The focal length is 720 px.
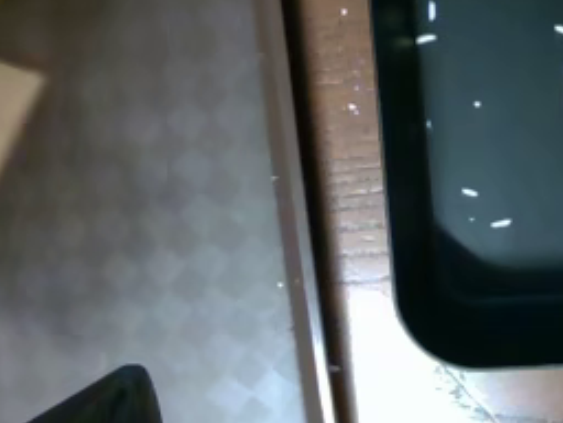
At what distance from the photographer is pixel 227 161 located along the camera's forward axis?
0.895 feet

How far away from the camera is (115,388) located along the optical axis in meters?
0.10

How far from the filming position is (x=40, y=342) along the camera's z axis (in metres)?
0.31

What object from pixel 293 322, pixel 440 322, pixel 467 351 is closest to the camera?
pixel 467 351

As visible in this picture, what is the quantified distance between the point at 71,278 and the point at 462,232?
0.15 m

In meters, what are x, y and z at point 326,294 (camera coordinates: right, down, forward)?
(0.018, 0.031, 0.273)

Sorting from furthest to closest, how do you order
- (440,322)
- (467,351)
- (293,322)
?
(293,322)
(440,322)
(467,351)

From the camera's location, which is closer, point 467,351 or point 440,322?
point 467,351

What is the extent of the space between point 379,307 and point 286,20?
0.362ft

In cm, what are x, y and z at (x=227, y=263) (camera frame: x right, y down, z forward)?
(-1.8, 1.9, 28.0)

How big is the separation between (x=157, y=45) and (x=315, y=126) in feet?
0.21

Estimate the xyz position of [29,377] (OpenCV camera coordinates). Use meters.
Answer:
(-0.095, 0.064, 0.312)

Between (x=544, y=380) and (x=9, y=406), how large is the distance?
21.0cm

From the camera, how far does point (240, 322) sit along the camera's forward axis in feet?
0.93

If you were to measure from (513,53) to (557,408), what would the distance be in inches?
5.21

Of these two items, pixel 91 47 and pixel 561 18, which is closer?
pixel 561 18

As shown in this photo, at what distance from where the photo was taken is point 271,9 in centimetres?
25.7

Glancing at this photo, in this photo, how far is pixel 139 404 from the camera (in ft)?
0.35

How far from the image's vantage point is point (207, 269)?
283mm

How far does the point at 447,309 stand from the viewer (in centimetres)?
25.5

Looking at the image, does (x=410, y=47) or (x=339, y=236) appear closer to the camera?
(x=410, y=47)

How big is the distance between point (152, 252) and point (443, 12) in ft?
0.46

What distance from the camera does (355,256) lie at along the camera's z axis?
26.8 cm
